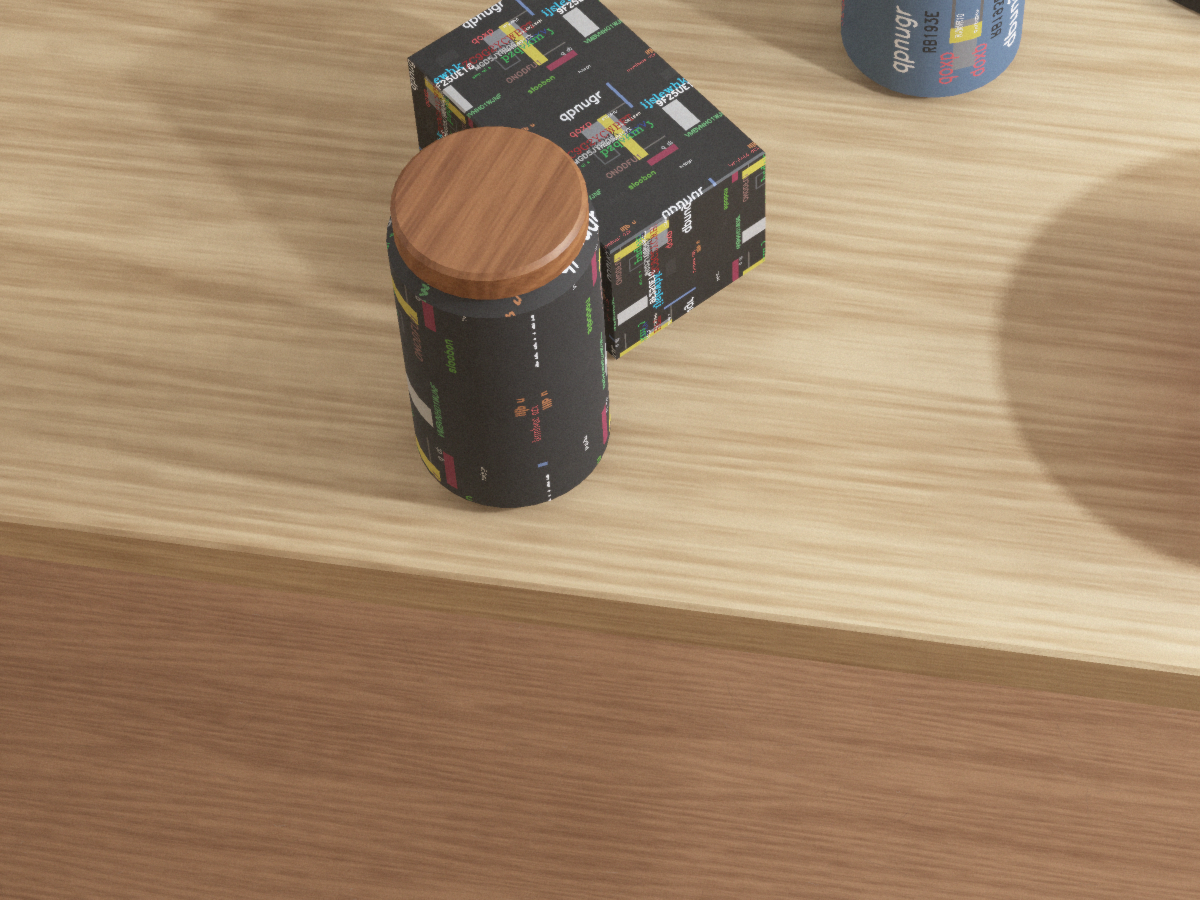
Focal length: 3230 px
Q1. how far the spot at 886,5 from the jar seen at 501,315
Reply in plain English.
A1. Measured in 3D, the distance from the spot at 886,5 to the jar seen at 501,315 is 0.27m.

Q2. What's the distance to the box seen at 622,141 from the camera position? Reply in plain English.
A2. Measured from the camera, the box seen at 622,141 is 1.28m away.

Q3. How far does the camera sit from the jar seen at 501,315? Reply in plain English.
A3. The range from the camera to the jar seen at 501,315 is 1.16m.

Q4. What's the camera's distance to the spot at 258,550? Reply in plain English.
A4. The spot at 258,550 lies at roughly 1.26m from the camera.

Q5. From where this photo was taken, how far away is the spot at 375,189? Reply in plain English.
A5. The spot at 375,189 sits 1.36m from the camera.

